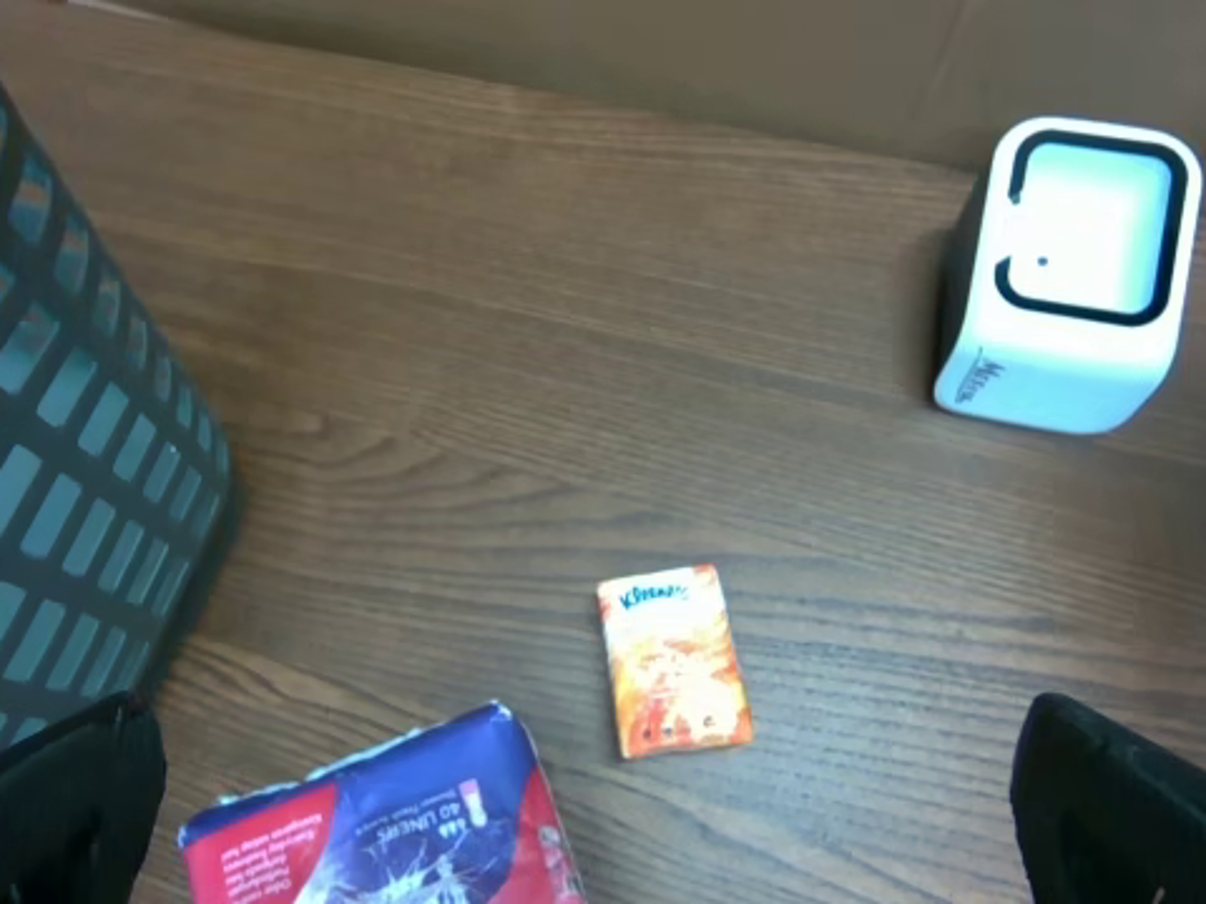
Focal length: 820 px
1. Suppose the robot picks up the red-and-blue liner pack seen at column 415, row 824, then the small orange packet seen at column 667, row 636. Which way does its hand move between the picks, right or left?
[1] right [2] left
1
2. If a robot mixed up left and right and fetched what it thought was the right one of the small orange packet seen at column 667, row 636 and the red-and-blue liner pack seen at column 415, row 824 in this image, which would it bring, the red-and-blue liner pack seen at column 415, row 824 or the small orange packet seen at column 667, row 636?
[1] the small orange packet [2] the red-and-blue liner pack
2
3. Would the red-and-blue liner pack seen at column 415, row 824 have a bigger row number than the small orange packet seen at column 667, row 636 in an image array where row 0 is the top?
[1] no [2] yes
2
